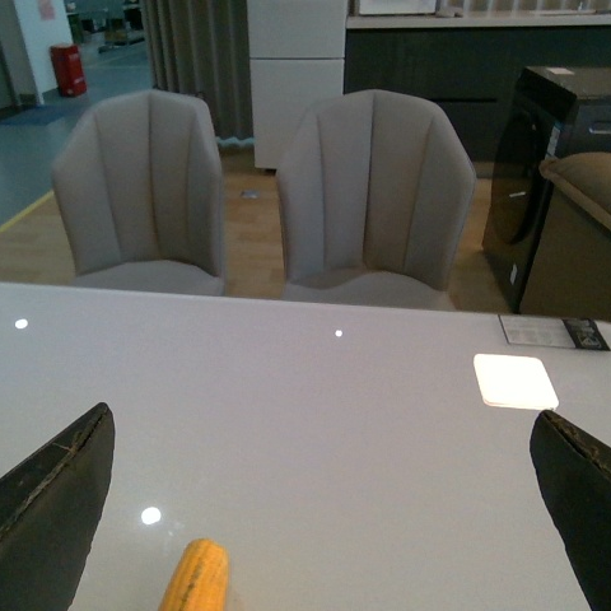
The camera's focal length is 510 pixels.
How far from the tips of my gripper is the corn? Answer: Around 32.4 cm to the corn.
